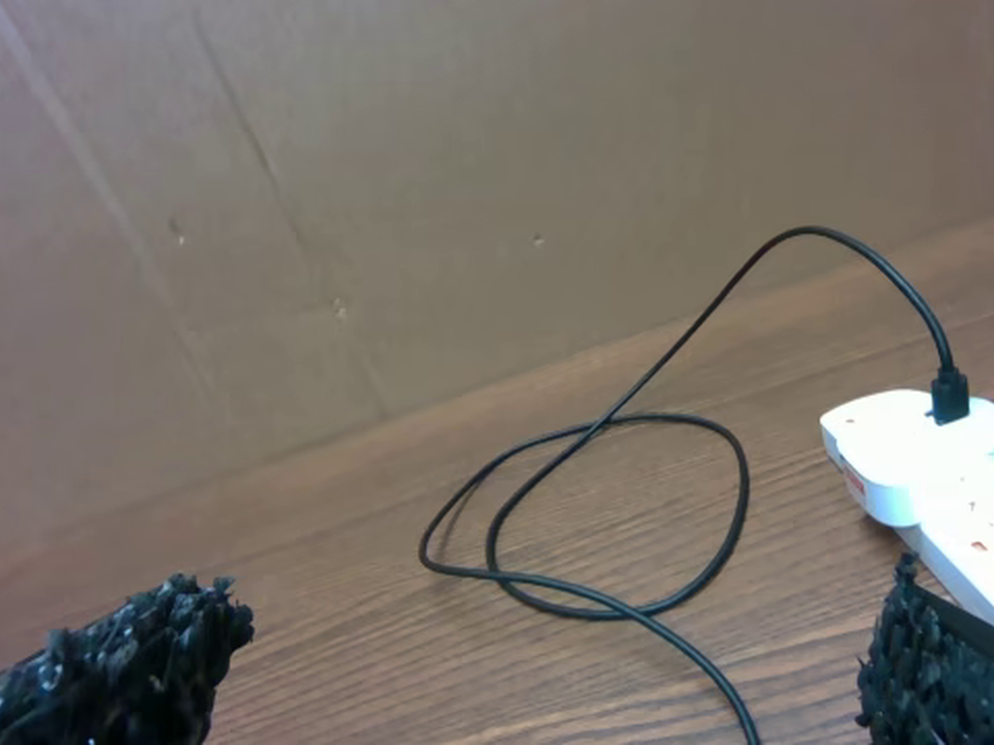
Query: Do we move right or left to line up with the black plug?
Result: right
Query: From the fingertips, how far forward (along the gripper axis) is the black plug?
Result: 0.191m
